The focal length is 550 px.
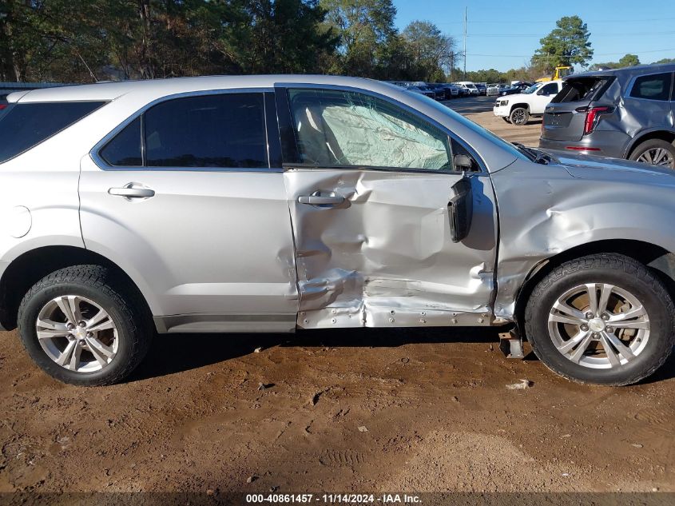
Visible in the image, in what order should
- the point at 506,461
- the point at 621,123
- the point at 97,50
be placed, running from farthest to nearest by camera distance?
the point at 97,50
the point at 621,123
the point at 506,461

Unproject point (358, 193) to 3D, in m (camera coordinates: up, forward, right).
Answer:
(0.35, 3.22, 0.12)

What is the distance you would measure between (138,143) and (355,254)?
4.84 feet

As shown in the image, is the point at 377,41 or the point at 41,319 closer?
the point at 41,319

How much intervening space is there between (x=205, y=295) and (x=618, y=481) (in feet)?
7.78

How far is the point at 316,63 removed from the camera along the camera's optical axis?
42250 mm

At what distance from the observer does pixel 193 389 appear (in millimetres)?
3475

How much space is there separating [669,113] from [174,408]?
7548 mm

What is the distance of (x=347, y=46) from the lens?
235ft

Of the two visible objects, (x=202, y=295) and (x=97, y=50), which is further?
(x=97, y=50)

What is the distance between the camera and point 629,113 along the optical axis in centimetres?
753

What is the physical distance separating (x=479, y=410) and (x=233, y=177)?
1.96 meters

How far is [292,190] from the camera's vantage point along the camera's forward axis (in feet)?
10.5

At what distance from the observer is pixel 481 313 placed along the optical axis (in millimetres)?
3301

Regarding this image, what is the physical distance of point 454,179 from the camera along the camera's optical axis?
3.20 m

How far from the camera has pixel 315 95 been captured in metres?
3.39

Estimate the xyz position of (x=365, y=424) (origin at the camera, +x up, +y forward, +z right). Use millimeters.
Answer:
(-946, 3029, 155)

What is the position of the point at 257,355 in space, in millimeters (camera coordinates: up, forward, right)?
(-729, 3904, -570)

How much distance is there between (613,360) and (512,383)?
0.59 metres

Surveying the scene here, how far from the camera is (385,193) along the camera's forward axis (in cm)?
320

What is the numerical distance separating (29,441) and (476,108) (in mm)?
40888

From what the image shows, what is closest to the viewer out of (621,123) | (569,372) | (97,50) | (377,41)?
(569,372)

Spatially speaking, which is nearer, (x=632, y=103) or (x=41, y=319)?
(x=41, y=319)
